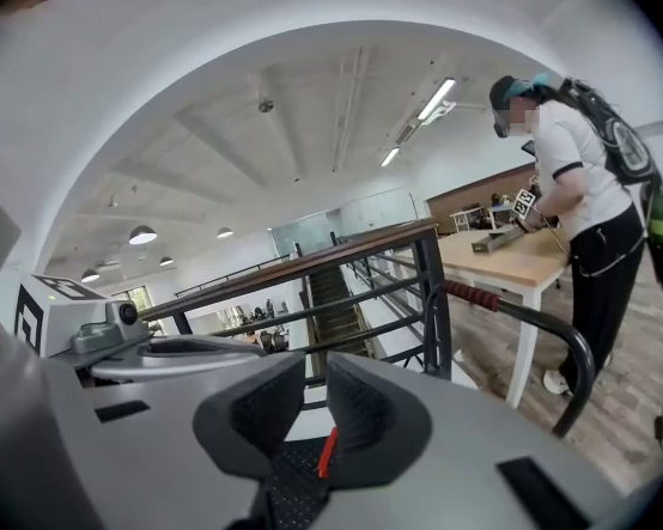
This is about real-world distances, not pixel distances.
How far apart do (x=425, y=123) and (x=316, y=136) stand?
2.569 metres

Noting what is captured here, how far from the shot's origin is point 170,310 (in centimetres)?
72.7

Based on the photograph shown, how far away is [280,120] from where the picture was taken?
3022 mm

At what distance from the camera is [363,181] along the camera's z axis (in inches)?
240.79

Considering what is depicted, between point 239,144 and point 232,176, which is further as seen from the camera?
point 232,176

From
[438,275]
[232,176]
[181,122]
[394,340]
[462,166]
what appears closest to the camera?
[438,275]

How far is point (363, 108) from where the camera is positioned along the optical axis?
3.139m

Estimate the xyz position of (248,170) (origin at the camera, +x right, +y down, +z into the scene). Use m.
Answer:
(-2.359, -2.766, 4.565)

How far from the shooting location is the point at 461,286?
1.431ft

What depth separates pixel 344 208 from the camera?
6.296 m

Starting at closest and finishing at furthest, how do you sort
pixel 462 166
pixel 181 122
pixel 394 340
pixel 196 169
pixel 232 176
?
pixel 394 340
pixel 181 122
pixel 196 169
pixel 462 166
pixel 232 176

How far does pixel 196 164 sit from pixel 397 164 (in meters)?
6.319

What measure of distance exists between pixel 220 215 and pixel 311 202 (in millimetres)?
3604

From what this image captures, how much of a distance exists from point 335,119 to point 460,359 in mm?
4624

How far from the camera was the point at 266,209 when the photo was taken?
6.277 m

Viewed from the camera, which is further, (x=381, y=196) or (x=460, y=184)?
(x=381, y=196)

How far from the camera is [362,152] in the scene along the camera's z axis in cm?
534.3

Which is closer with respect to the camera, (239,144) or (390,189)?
(239,144)

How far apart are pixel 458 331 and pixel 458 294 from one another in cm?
132.3

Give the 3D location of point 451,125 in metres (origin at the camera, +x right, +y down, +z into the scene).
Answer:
(3.186, -3.585, 3.598)

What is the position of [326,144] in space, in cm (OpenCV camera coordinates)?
(-9.3, -337.3, 452.0)

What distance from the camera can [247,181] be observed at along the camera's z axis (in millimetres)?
5227

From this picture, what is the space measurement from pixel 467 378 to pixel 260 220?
6.854 metres
